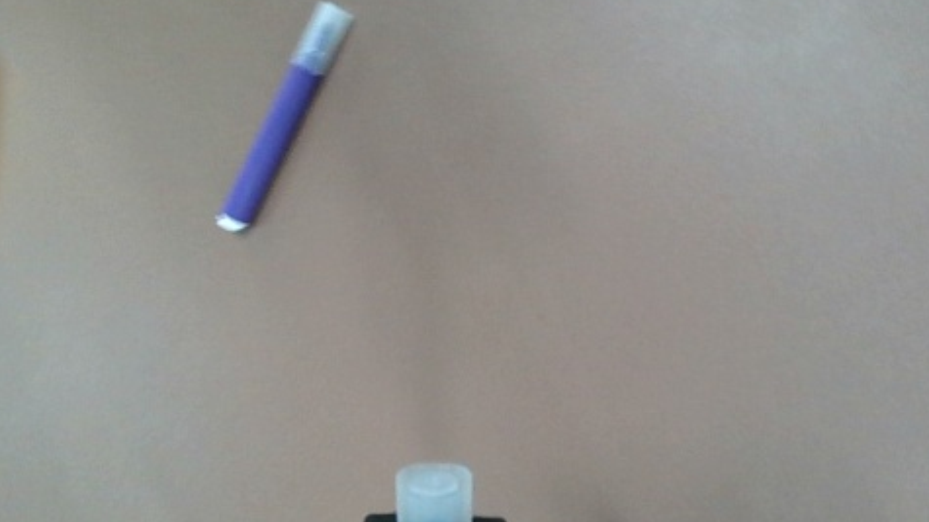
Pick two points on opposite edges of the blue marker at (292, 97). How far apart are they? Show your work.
Physical span ~ 13.3 cm
Opposite edges: (227, 230), (337, 7)
Span in the image = sqrt((337 - 227)**2 + (230 - 7)**2) = 249 px
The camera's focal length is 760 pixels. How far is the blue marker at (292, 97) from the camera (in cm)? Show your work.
Distance = focal length * physical span / span in the image = 760 * 13.3 / 249 = 40.6 cm
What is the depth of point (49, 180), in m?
0.481
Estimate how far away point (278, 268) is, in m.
0.415
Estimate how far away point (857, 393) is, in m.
0.309
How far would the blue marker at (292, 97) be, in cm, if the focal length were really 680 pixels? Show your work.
Distance = focal length * physical span / span in the image = 680 * 13.3 / 249 = 36.3 cm
